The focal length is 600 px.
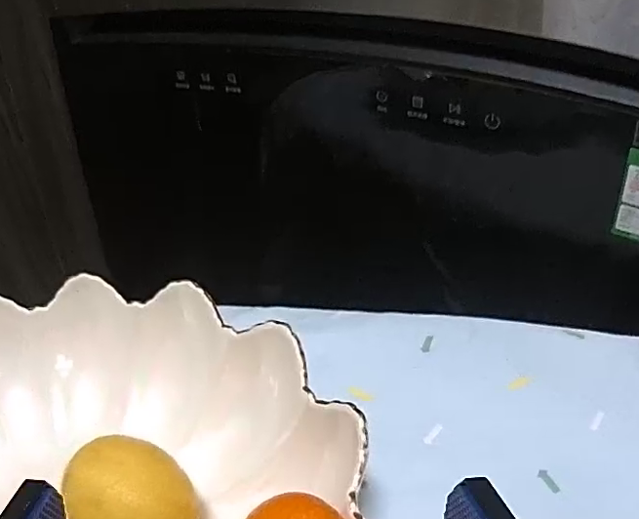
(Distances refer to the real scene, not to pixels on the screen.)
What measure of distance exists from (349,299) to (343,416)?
0.313m

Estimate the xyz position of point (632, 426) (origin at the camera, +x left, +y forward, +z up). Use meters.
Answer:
(-0.176, 0.292, -0.087)

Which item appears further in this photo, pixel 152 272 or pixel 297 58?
pixel 152 272

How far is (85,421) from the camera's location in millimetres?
296

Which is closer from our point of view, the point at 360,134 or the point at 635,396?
the point at 635,396

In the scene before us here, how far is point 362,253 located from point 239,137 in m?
0.144

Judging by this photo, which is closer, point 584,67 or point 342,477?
point 342,477

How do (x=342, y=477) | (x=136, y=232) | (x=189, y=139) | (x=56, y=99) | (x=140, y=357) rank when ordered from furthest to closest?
(x=136, y=232) → (x=56, y=99) → (x=189, y=139) → (x=140, y=357) → (x=342, y=477)

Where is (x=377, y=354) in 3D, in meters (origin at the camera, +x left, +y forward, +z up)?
(-0.035, 0.357, -0.056)

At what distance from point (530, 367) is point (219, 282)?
0.367 m

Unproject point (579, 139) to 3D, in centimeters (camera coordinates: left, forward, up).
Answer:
(-17.2, 36.6, 8.1)

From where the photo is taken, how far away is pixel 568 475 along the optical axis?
10.83 inches

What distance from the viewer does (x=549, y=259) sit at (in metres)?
0.423

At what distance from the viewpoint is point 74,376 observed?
0.301 metres

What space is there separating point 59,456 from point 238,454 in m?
0.100

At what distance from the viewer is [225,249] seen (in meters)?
0.592

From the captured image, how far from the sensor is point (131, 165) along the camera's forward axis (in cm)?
59.3

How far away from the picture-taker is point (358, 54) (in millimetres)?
416

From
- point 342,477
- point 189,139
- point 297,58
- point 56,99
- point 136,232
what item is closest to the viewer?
point 342,477

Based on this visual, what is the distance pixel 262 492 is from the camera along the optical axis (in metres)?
0.260

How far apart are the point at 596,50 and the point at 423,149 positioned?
5.84 inches

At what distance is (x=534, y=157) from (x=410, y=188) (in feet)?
0.338

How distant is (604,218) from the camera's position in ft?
1.258
